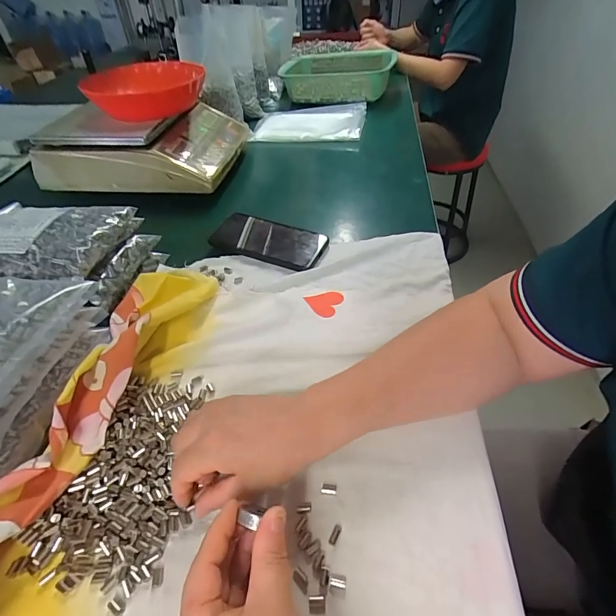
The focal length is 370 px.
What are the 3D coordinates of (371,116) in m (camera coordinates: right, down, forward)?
(0.154, -0.465, 0.901)

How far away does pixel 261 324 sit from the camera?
420 millimetres

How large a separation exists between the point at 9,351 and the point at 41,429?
7.5cm

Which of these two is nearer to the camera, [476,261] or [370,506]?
[370,506]

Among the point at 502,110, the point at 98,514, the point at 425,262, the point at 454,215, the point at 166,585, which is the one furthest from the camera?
the point at 454,215

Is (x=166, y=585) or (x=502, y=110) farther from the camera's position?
(x=502, y=110)

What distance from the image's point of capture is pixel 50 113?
3.266 ft

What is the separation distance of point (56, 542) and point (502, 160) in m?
1.66

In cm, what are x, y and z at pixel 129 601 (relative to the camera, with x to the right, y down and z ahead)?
(-12.0, 19.8, 25.0)

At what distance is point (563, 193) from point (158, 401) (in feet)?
6.04

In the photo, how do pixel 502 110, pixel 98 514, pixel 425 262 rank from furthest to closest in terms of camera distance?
1. pixel 502 110
2. pixel 425 262
3. pixel 98 514

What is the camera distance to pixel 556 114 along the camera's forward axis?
4.671 feet

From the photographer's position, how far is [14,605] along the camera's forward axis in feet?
0.82

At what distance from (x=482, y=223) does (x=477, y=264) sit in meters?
0.19

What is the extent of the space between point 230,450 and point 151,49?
1.53 meters

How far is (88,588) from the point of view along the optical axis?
256 millimetres

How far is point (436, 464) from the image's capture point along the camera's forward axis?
0.30 m

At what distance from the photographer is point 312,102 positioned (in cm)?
97.3

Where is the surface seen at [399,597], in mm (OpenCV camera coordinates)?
(60, 190, 244)

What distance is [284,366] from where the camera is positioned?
381mm

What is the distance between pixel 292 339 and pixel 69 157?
51.1 cm

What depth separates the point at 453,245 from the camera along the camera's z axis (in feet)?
5.51
